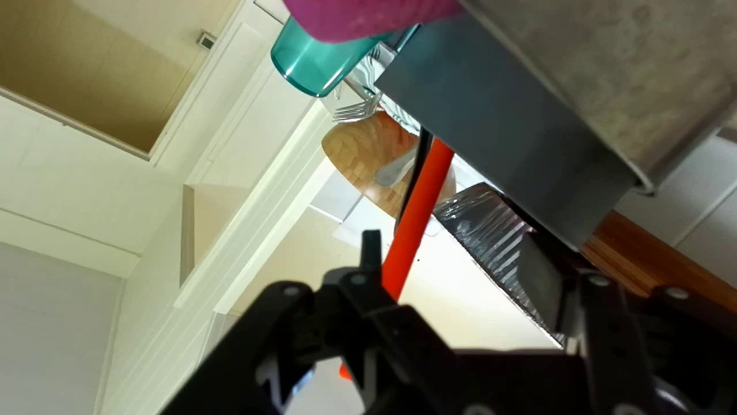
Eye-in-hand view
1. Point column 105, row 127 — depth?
262 cm.
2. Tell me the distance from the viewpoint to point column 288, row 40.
That's 36 cm.
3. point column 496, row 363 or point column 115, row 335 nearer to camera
It looks like point column 496, row 363 is nearer.
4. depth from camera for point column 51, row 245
Around 203 cm.
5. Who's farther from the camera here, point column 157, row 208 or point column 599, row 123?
It would be point column 157, row 208.
